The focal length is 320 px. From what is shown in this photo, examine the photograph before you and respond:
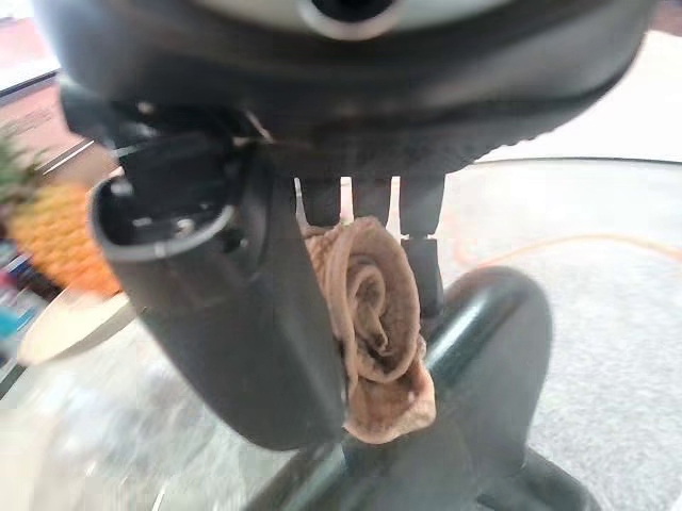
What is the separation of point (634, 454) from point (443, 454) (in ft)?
1.256

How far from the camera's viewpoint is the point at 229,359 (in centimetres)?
6.4

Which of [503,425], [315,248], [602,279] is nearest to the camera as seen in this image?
[315,248]

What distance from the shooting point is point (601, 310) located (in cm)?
48.8

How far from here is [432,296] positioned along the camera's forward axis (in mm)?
119

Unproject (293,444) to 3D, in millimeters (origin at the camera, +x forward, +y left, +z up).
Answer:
(80, 11, -45)

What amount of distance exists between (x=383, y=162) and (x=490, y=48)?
0.087ft

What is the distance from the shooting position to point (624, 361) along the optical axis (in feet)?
1.401

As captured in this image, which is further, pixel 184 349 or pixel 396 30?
pixel 184 349

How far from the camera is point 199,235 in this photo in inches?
2.03

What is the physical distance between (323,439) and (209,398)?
3.0cm

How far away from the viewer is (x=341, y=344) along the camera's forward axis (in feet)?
0.273

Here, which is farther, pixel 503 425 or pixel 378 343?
pixel 503 425

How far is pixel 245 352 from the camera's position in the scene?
0.211 feet

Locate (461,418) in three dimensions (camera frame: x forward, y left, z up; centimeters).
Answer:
(14.5, -5.6, -6.9)

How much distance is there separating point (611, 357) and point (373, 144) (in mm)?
548

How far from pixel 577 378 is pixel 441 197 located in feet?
1.554

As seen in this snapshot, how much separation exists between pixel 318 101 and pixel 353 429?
0.083m

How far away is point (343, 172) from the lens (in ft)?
0.225

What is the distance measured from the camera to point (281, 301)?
63 millimetres

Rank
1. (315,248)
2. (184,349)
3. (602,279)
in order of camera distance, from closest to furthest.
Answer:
(184,349) < (315,248) < (602,279)

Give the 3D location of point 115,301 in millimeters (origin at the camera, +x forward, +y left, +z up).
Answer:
(349, 243, -39)

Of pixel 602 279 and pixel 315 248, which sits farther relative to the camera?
pixel 602 279
